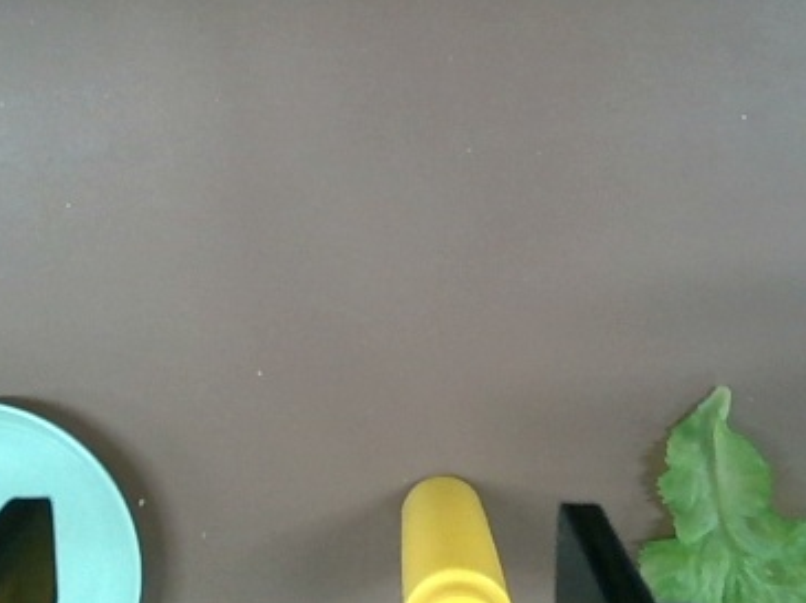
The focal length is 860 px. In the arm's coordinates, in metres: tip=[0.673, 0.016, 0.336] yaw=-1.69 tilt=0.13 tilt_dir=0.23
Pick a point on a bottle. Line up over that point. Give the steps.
Bottle: at (453, 575)
Spot straight below the gripper: (372, 318)
Error right in the image ≈ 0.039 m
Error up in the image ≈ -0.096 m
Image right, in the arm's axes = (cos(yaw), sin(yaw)) = (cos(-1.69), sin(-1.69)) = (-0.119, -0.993)
Image up, in the arm's axes = (-sin(yaw), cos(yaw)) = (0.993, -0.119)
Move = error right × image right + error up × image up = 0.039 × (-0.119, -0.993) + (-0.096) × (0.993, -0.119) = (-0.100, -0.027) m
Target = tip + move = (0.673, 0.016) + (-0.100, -0.027) = (0.573, -0.011) m
Distance to move = √((-0.100)² + (-0.027)²) = 0.104 m
Lined up already (within 0.02 m)? 0.104 ≥ 0.02, so no
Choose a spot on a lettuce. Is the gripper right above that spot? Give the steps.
Lettuce: at (749, 551)
Spot straight below the gripper: (372, 318)
Error right in the image ≈ 0.214 m
Error up in the image ≈ -0.132 m
Image right, in the arm's axes = (cos(yaw), sin(yaw)) = (cos(-1.69), sin(-1.69)) = (-0.119, -0.993)
Image up, in the arm's axes = (-sin(yaw), cos(yaw)) = (0.993, -0.119)
Move = error right × image right + error up × image up = 0.214 × (-0.119, -0.993) + (-0.132) × (0.993, -0.119) = (-0.157, -0.197) m
Target = tip + move = (0.673, 0.016) + (-0.157, -0.197) = (0.516, -0.181) m
Distance to move = √((-0.157)² + (-0.197)²) = 0.252 m
Lined up (within 0.02 m)? 0.252 ≥ 0.02, so no
